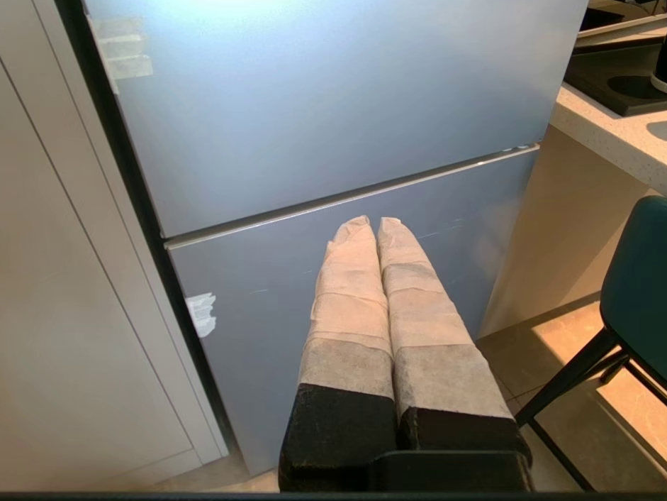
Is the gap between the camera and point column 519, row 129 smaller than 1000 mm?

Yes

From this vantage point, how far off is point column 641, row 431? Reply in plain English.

I'd estimate 1235 mm.

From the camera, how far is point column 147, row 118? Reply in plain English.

Point column 147, row 118 sits about 490 mm away.

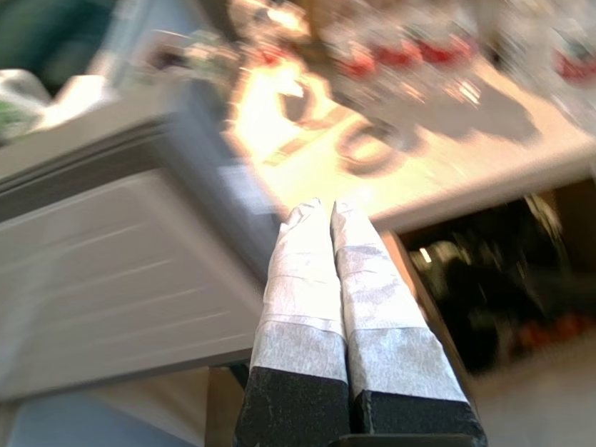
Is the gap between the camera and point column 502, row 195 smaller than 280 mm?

No

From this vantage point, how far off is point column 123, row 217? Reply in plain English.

I'd estimate 437 mm.

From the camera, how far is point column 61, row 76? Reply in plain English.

Point column 61, row 76 sits about 1313 mm away.

